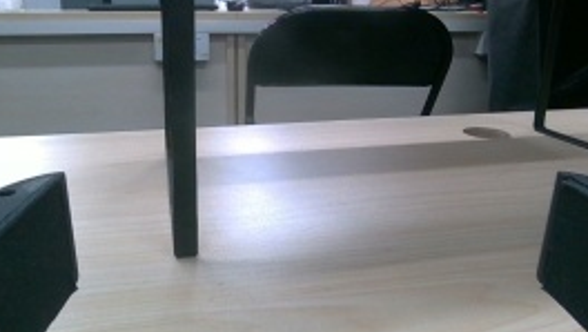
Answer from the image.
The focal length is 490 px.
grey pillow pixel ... grey pillow not found
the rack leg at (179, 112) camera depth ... 259 mm
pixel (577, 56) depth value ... 1489 mm
